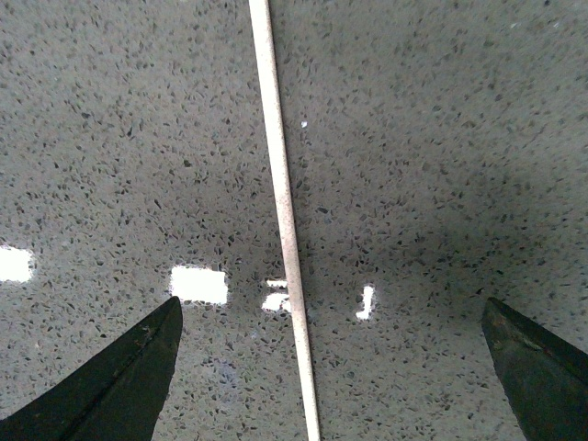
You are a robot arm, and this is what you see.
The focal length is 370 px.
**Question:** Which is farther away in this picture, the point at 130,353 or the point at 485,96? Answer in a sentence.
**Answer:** Between the point at 485,96 and the point at 130,353, the one that lies farther from the camera is the point at 485,96.

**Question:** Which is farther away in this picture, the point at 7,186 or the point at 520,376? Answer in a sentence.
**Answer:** Between the point at 520,376 and the point at 7,186, the one that lies farther from the camera is the point at 7,186.

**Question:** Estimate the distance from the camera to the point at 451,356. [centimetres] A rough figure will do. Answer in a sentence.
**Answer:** In this image, the depth of the point at 451,356 is roughly 15 cm.

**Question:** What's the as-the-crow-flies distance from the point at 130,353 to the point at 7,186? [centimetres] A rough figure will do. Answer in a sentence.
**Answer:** The actual distance between the point at 130,353 and the point at 7,186 is close to 14 cm.

